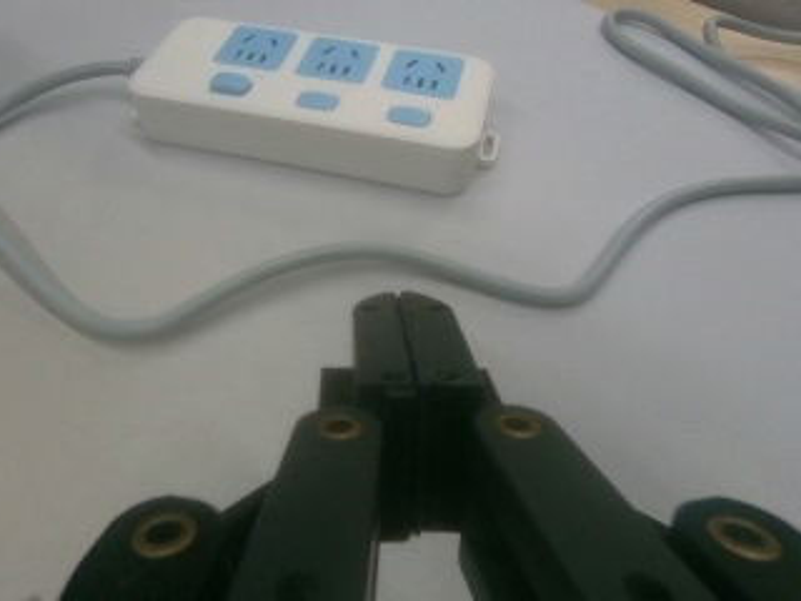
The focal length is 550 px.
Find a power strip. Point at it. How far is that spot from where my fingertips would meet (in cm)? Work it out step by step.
Where the fingertips would meet: pixel (392, 332), depth ≈ 11.2 cm
Power strip: pixel (336, 106), depth ≈ 24.2 cm
Ahead = object depth - fingertip depth = 24.2 - 11.2 = 13.0 cm
Right of the fingertips ≈ -1.4 cm
Down from the fingertips ≈ -9.3 cm
Straight-line distance = √(ahead² + right² + down²) = √(13.0² + (-1.4)² + (-9.3)²) = 16.0 cm
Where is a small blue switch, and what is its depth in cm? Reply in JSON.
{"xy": [231, 83], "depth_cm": 24.8}
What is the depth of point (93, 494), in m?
0.175
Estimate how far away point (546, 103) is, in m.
0.290
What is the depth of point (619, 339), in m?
0.207
